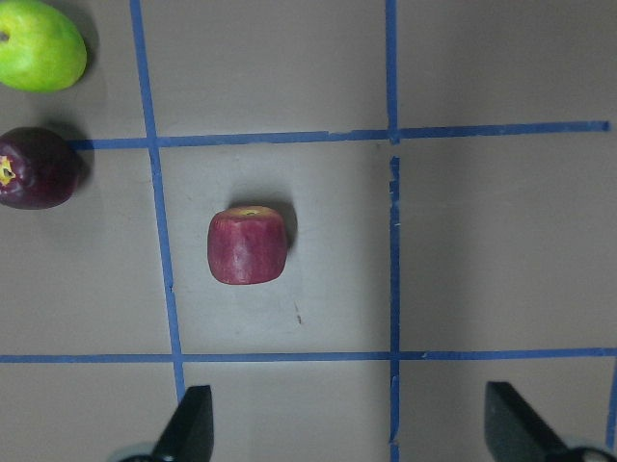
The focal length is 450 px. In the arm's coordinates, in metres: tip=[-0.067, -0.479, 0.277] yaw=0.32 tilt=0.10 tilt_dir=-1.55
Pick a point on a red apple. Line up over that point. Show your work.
Red apple: at (247, 236)
Where the gripper would land: (334, 225)
Offset right in the image ≈ -0.077 m
Offset up in the image ≈ 0.005 m, ignoring height (the point only appears below the landing spot because of the viewpoint)
Image right, in the arm's axes = (cos(yaw), sin(yaw)) = (cos(0.32), sin(0.32)) = (0.949, 0.315)
Image up, in the arm's axes = (-sin(yaw), cos(yaw)) = (-0.315, 0.949)
Move = offset right * image right + offset up * image up = -0.077 * (0.949, 0.315) + 0.005 * (-0.315, 0.949) = (-0.075, -0.020) m
New position = tip + move = (-0.067, -0.479) + (-0.075, -0.020) = (-0.142, -0.499) m
Length of the move = sqrt((-0.075)^2 + (-0.020)^2) = 0.078 m
Lined up already (within 0.02 m)? 0.078 >= 0.02, so no
